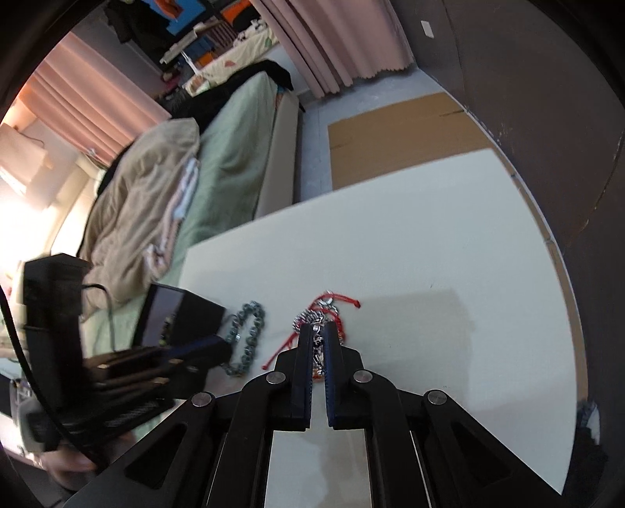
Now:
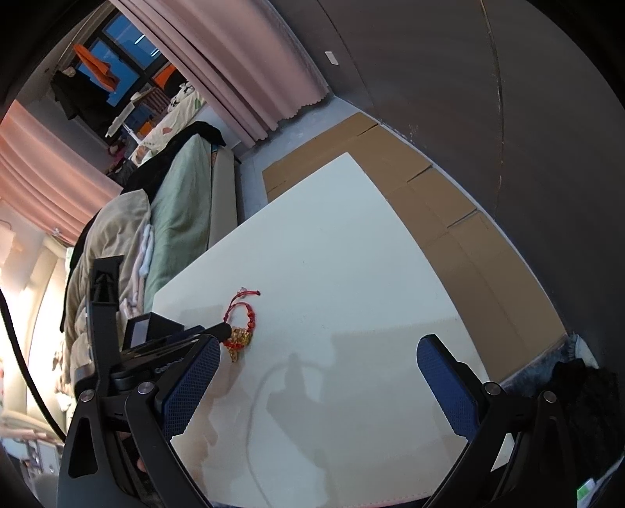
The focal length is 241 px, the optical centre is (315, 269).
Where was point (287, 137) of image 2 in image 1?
[360, 96]
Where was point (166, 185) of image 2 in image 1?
[221, 118]
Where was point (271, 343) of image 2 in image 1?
hidden
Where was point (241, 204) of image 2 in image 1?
[299, 154]
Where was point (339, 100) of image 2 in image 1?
[422, 73]
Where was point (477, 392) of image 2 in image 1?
on the gripper
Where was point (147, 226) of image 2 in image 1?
[193, 160]
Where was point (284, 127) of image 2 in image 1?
[358, 86]
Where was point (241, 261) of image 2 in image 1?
[330, 248]
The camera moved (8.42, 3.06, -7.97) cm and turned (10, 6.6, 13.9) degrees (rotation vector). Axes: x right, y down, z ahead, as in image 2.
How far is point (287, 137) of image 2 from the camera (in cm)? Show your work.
In image 1: (360, 96)
Lens distortion: too large to triangulate
Estimated depth ≈ 141.0 cm
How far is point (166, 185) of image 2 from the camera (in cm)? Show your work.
In image 1: (221, 118)
Lens distortion: too large to triangulate
Estimated depth ≈ 81.9 cm
